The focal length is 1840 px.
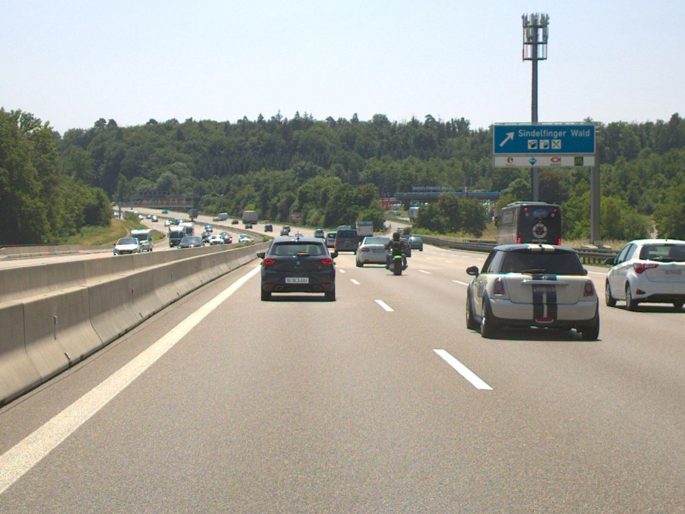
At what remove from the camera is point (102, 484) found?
1122cm

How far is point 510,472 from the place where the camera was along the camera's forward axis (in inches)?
469

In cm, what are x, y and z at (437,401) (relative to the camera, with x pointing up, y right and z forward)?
(-131, 87, 1686)

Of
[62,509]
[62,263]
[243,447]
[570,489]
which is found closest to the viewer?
[62,509]

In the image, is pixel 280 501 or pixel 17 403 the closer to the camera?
pixel 280 501

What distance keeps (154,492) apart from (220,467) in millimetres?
1223

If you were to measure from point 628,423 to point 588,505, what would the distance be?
4706mm

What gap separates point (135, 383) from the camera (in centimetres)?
1871

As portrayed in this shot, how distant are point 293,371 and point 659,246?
18.4 meters

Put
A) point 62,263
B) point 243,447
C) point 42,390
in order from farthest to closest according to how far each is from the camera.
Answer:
point 62,263 → point 42,390 → point 243,447

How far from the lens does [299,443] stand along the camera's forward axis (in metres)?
13.4

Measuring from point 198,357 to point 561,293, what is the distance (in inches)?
220

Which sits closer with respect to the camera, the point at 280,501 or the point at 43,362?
the point at 280,501

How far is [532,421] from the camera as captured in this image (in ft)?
49.6

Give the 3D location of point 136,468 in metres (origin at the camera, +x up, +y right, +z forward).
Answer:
(-1.37, -1.34, 11.97)

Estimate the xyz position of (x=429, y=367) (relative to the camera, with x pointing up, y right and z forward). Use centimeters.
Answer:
(-124, 99, 2091)

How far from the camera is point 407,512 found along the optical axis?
10094 millimetres

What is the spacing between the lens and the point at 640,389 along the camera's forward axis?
727 inches

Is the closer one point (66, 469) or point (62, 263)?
point (66, 469)

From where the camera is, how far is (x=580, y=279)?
1005 inches

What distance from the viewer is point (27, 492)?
10842 mm

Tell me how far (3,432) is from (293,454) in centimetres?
254

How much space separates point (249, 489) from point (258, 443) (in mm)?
2340
